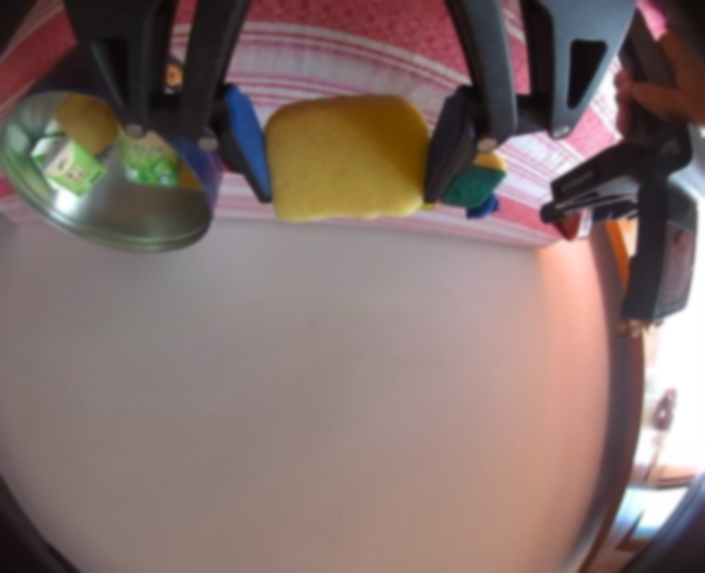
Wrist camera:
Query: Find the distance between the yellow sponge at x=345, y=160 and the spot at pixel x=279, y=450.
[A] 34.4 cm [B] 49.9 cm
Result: [A]
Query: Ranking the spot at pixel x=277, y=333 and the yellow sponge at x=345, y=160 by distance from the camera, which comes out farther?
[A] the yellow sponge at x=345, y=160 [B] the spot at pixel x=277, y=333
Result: [B]
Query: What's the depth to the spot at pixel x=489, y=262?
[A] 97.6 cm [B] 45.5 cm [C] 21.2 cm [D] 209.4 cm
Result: [B]
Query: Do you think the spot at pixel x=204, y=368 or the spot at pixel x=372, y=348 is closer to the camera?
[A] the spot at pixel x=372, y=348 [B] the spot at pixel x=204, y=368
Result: [B]
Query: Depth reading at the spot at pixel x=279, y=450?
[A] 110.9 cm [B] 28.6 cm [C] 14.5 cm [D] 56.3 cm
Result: [B]
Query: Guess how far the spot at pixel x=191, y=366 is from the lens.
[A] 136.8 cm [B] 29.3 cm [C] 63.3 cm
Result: [B]
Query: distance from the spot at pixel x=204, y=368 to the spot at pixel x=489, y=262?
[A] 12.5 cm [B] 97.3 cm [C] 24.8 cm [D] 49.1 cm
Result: [D]
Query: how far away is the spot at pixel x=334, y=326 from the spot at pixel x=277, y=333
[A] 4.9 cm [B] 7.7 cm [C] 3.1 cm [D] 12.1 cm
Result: [B]
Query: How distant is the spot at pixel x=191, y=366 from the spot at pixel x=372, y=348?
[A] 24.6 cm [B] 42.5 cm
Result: [A]
